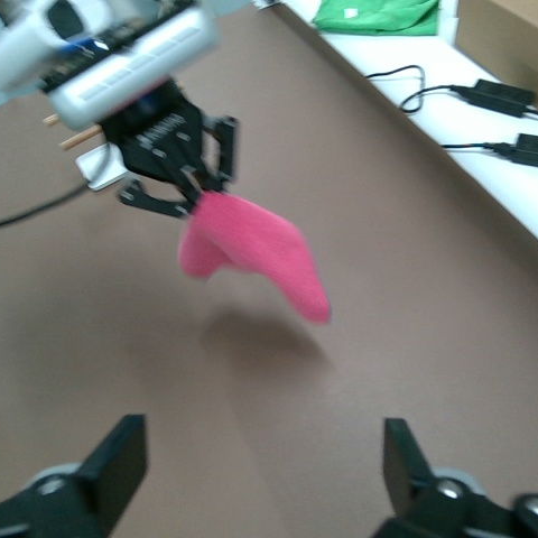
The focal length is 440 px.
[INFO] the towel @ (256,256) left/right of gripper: left
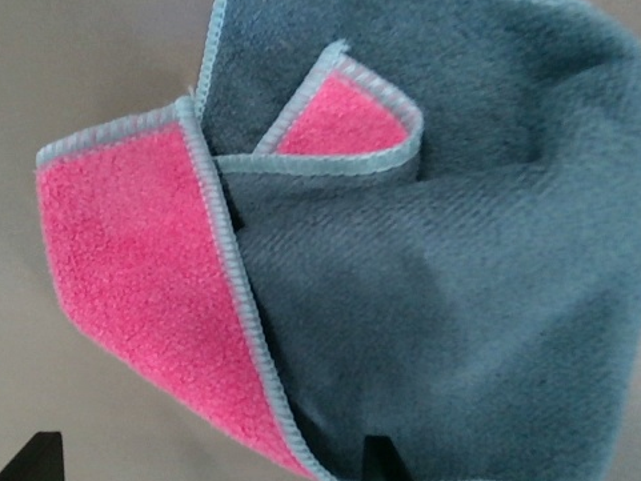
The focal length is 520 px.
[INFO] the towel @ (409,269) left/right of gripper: right
